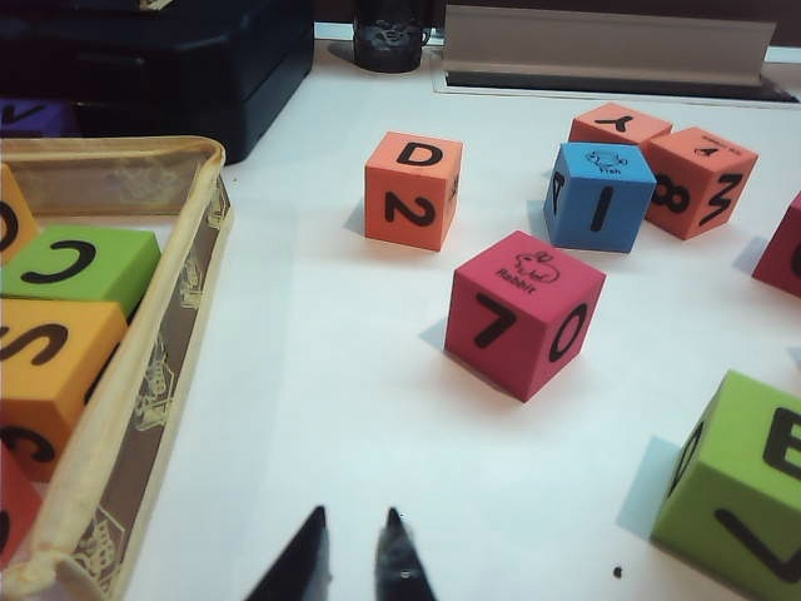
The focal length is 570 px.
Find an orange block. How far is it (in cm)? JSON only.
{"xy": [413, 169], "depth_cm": 33.0}
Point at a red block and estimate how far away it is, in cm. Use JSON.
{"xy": [523, 299], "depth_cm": 24.4}
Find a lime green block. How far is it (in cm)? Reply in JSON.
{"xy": [70, 262], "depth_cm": 24.4}
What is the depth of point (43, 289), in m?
0.229
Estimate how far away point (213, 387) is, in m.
0.263
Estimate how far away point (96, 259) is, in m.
0.245
